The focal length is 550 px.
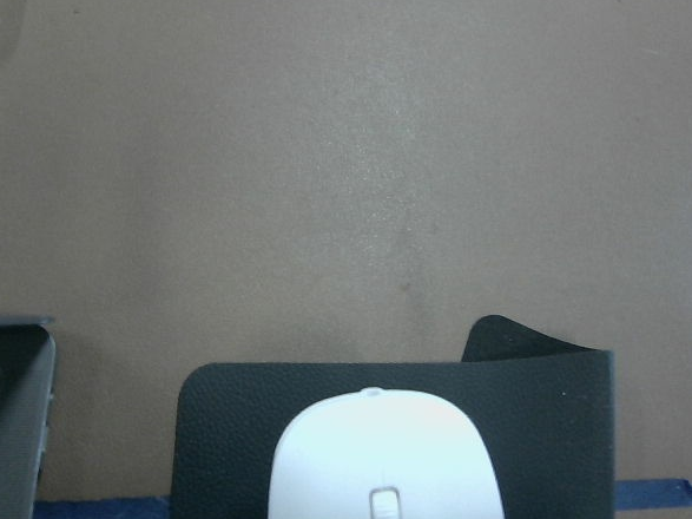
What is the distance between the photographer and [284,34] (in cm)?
23.7

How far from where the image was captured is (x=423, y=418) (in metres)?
0.14

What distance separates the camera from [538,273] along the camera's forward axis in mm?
218

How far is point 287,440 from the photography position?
0.14 m

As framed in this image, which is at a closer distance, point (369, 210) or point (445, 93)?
point (369, 210)

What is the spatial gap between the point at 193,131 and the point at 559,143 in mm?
157

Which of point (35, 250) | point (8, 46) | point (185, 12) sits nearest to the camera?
point (35, 250)

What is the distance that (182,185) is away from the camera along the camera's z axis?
0.20 metres

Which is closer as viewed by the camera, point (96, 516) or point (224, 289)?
point (96, 516)

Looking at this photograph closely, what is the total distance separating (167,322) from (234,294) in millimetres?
24

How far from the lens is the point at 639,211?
23.9cm

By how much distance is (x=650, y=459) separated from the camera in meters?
0.20

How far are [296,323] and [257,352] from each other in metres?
0.02

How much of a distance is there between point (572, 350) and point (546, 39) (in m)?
0.15

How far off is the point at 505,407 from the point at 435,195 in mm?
87

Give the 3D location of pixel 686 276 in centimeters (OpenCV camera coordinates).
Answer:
(14.5, 0.7, 23.2)

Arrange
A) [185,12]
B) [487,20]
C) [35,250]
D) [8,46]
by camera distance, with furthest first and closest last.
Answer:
[487,20] > [185,12] > [8,46] > [35,250]

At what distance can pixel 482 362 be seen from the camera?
0.637 ft

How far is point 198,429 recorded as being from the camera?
0.17 metres

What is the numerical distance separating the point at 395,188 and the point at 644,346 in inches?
4.60

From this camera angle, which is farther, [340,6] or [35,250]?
[340,6]

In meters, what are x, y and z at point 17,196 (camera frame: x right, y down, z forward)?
(-0.113, -0.022, 0.190)

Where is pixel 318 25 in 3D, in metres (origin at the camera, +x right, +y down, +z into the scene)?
(-0.012, -0.103, 0.243)
